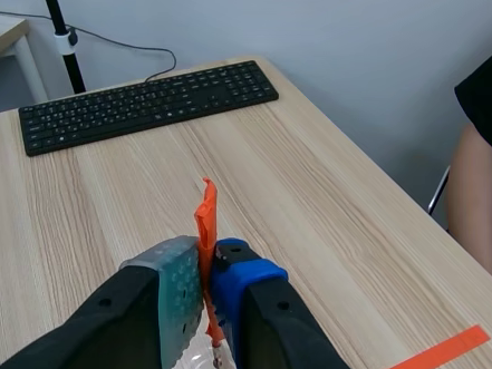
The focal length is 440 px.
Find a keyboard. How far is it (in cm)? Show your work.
Pixel: (148, 104)
Edge pixels: (22, 133), (267, 78)
Span in the image = sqrt((267 - 22)^2 + (133 - 78)^2) = 251 px
Actual span ≈ 42.4 cm
Depth = focal length * actual span / span in the image = 440 * 42.4 / 251 = 74.3 cm
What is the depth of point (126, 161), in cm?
66.4
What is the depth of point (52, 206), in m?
0.60
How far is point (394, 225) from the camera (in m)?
0.58
